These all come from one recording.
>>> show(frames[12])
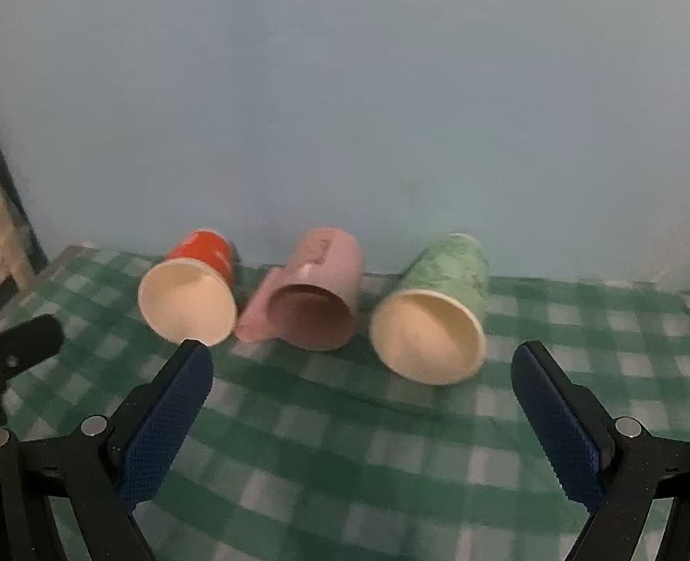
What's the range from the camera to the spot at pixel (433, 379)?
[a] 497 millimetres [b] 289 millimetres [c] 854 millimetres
[b]
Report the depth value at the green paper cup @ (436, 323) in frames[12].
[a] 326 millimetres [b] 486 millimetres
[a]
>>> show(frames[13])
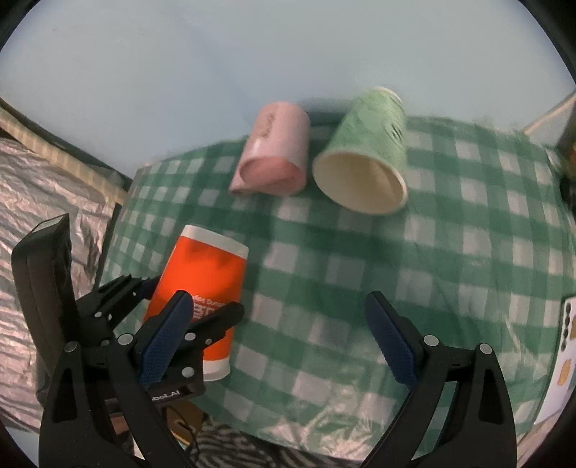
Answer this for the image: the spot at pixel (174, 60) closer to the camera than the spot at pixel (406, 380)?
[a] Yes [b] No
[b]
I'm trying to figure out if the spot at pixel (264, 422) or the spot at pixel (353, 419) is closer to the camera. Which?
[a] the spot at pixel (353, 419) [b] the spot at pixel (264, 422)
[a]
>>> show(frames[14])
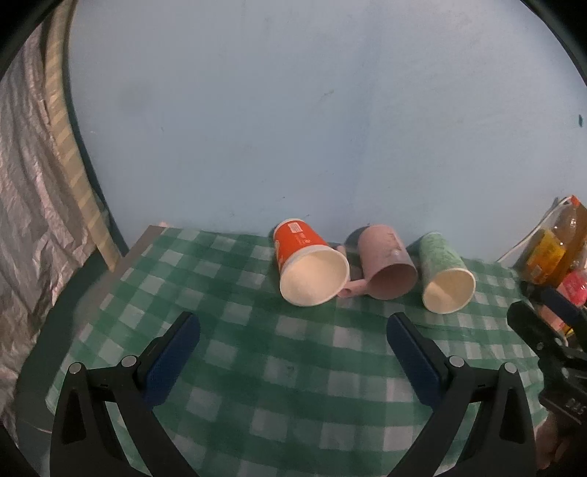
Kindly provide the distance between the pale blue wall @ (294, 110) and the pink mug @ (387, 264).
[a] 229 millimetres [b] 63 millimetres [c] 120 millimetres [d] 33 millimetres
[a]
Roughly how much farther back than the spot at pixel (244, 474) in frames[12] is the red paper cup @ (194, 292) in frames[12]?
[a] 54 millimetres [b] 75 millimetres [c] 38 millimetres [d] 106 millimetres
[d]
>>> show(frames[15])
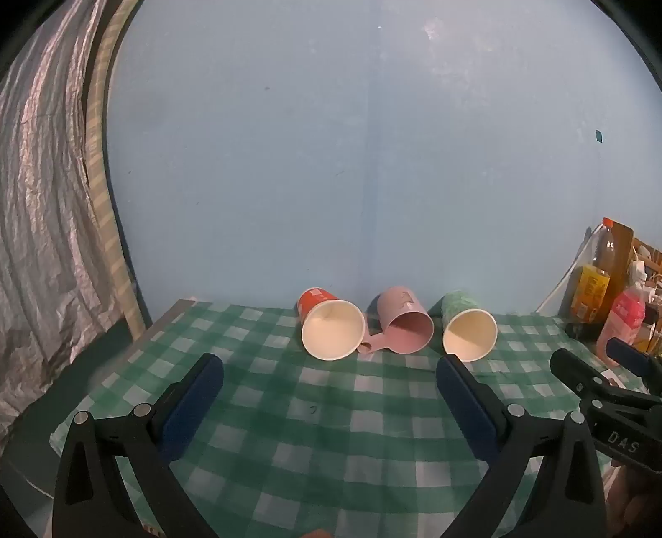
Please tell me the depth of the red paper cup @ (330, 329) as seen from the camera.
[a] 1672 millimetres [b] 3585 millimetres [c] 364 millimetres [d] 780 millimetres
[c]
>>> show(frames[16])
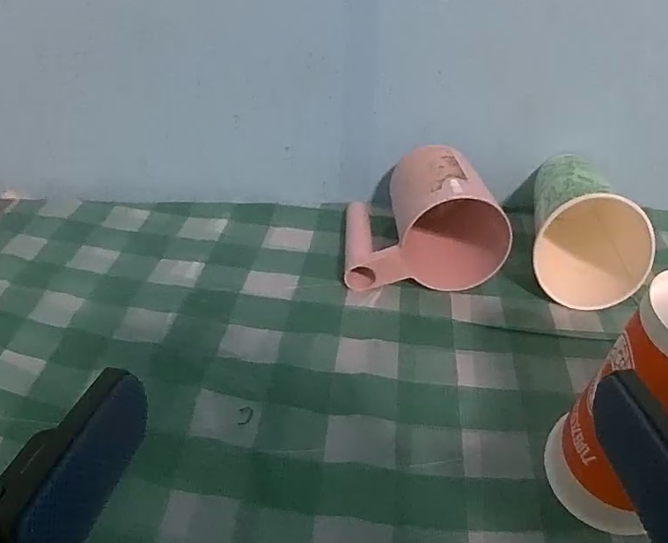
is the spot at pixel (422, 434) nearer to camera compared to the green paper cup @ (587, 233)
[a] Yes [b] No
[a]
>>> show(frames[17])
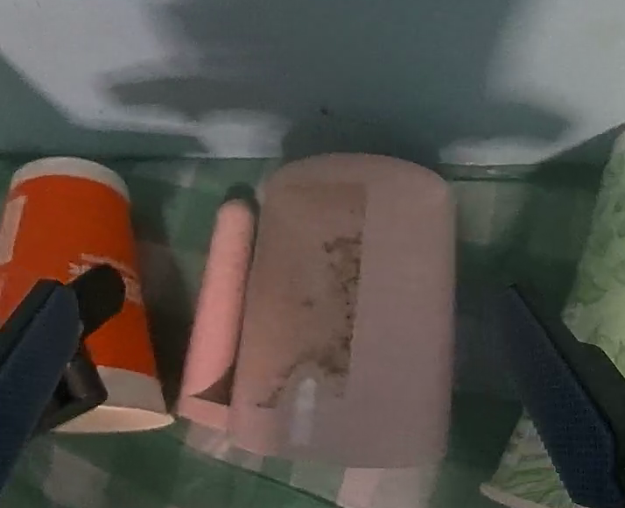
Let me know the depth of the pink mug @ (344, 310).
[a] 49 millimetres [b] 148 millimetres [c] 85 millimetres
[b]
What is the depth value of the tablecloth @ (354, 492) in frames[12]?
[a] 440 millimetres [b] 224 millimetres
[b]
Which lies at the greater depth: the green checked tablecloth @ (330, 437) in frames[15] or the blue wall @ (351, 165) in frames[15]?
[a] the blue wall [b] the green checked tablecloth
[a]
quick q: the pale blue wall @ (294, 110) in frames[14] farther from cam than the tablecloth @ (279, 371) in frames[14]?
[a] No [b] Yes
[b]
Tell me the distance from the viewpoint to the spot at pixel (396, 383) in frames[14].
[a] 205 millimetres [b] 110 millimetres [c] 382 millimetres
[a]
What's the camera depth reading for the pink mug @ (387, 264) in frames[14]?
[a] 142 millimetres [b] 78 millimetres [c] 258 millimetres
[c]
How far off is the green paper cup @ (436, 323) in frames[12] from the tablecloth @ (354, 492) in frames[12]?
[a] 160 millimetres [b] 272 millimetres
[a]
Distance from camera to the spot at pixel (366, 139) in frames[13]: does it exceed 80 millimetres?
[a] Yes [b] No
[a]
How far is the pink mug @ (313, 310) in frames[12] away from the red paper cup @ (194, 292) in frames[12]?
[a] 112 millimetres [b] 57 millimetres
[a]
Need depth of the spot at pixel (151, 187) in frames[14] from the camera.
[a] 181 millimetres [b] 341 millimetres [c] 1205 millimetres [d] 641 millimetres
[b]
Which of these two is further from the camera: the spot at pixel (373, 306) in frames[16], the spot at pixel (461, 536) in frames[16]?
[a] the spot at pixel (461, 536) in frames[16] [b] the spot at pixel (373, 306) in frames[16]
[b]
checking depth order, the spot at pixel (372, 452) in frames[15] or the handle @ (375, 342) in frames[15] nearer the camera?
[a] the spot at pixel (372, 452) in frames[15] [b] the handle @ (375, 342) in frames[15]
[a]
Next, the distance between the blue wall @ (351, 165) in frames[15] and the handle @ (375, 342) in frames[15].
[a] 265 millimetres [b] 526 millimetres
[a]
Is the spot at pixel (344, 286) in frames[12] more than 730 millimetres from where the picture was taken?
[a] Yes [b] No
[b]
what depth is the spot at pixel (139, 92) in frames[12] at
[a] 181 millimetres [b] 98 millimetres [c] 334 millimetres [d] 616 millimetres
[c]
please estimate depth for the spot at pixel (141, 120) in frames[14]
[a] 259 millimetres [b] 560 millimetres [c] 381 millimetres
[a]
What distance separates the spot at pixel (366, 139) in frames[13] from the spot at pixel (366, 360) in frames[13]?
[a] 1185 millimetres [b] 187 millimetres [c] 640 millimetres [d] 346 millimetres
[b]
